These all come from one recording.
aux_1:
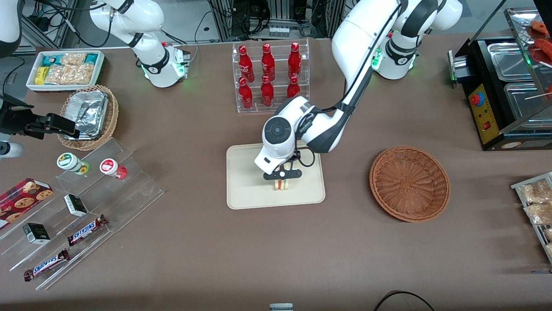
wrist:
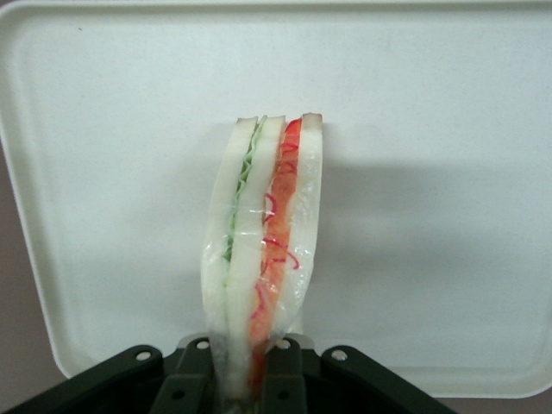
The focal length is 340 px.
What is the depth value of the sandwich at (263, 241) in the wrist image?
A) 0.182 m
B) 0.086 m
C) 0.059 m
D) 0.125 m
D) 0.125 m

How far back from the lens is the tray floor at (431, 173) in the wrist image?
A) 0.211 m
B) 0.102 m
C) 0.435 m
A) 0.211 m

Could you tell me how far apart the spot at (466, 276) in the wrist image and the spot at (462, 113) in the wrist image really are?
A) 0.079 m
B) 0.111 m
B) 0.111 m

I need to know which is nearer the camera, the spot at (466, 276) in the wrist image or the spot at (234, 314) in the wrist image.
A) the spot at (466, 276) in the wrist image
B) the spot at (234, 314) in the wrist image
B) the spot at (234, 314) in the wrist image

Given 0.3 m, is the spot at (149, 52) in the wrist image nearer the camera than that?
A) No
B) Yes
B) Yes

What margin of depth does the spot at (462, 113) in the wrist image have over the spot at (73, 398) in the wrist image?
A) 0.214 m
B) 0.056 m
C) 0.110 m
C) 0.110 m

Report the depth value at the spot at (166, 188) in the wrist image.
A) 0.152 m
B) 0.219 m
B) 0.219 m

